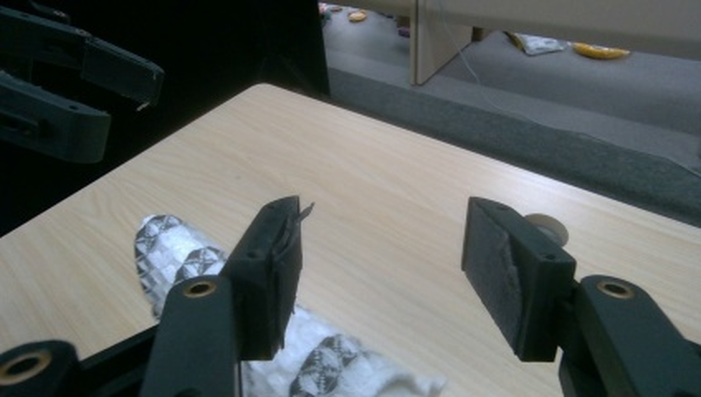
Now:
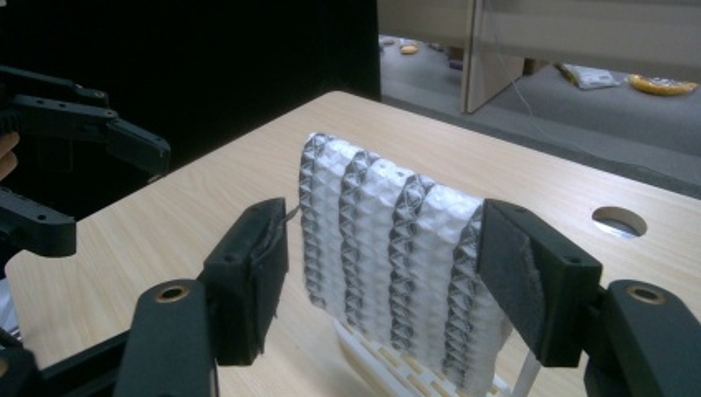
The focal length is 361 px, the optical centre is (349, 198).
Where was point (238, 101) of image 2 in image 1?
[167, 88]
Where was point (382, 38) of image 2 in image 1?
[328, 6]
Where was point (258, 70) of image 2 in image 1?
[187, 52]
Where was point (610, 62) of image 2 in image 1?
[555, 30]
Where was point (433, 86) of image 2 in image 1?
[383, 57]
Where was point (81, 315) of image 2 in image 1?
out of view
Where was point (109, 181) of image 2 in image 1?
[17, 193]
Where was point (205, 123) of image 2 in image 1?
[131, 116]
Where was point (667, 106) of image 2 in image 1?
[606, 71]
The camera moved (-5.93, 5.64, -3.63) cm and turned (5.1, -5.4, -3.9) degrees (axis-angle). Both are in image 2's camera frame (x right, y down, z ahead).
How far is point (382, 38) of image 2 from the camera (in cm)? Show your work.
In image 1: (328, 6)
Lens distortion: small
With the camera's turn undone = (328, 6) rotated by (-5.1, 5.4, 3.9) degrees = (374, 46)
Parallax in x = 374 - 382 = -8 px, too small to triangulate
Depth by eye ≈ 284.9 cm
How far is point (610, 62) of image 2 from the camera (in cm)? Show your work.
In image 1: (555, 30)
Lens distortion: small
With the camera's turn undone = (555, 30) rotated by (-5.1, 5.4, 3.9) degrees = (605, 74)
Parallax in y = 74 - 62 = 12 px
Pixels from centre = 74 - 198 = -124 px
Depth = (focal length * move down - pixels from centre * move ahead) / parallax = (361 * 5.64 - (-124) * (-3.63)) / 12 = (2036.04 - 450.12) / 12 = 1585.92 / 12 = 132.2 cm
